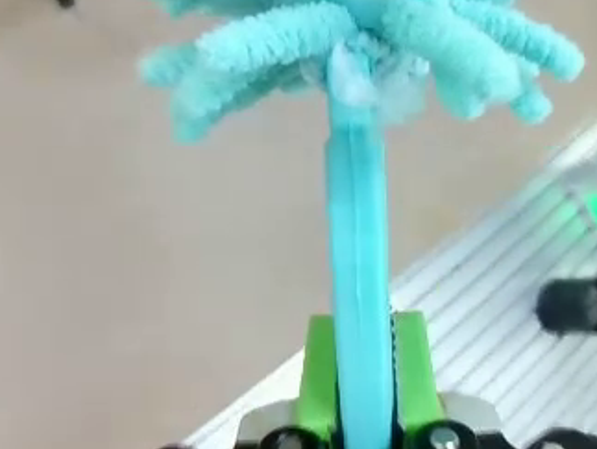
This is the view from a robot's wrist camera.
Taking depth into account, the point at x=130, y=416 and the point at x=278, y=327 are 15.2 cm apart.
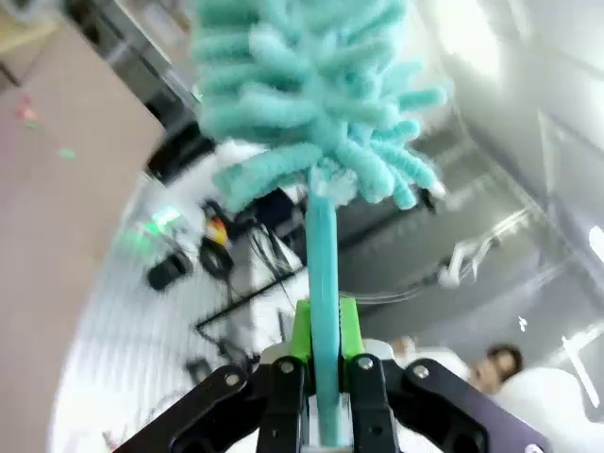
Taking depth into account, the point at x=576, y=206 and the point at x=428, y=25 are 215.0 cm apart.
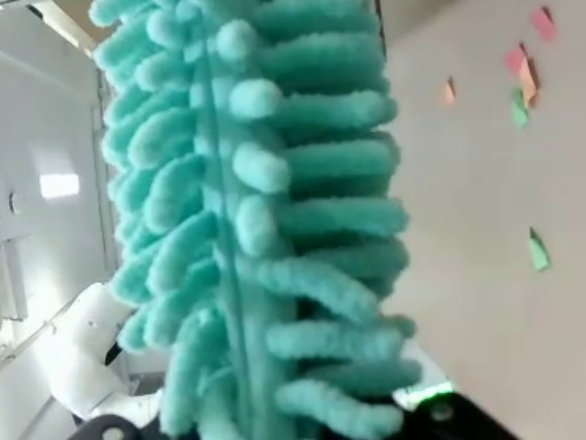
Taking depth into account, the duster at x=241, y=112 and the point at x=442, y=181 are 51.9 cm apart.
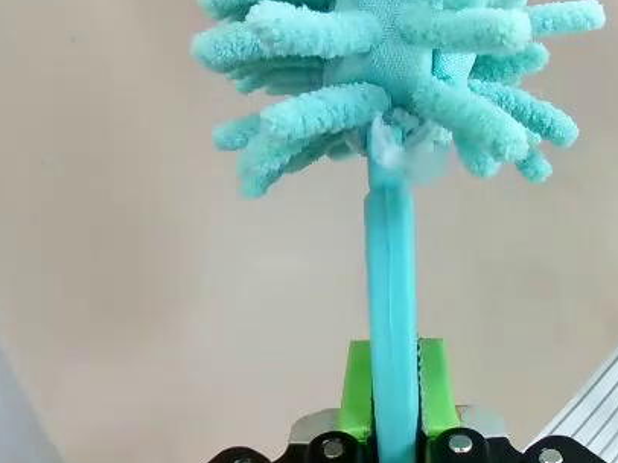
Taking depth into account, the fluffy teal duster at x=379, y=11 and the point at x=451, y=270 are 36.0 cm apart.
